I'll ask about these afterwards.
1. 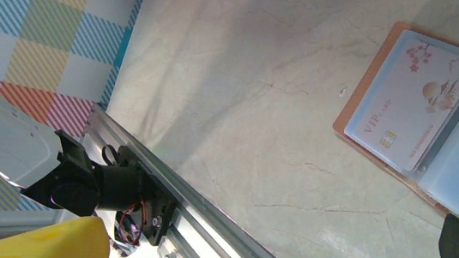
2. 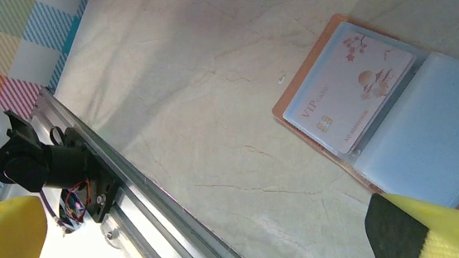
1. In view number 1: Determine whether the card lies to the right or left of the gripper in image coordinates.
right
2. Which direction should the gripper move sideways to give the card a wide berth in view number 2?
left
